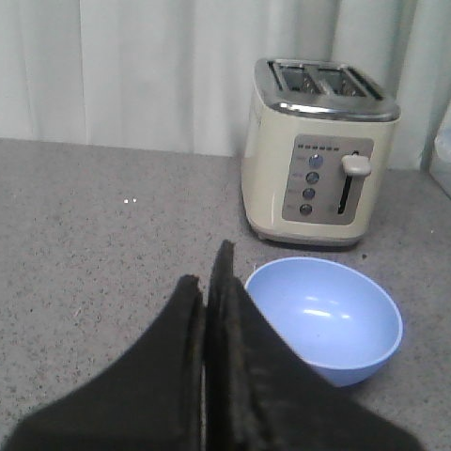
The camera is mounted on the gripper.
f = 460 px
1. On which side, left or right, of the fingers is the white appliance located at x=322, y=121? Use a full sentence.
From the hand's current position, the white appliance located at x=322, y=121 is to the right.
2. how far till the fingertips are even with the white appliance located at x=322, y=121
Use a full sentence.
The approach depth from the fingertips to the white appliance located at x=322, y=121 is about 0.372 m.
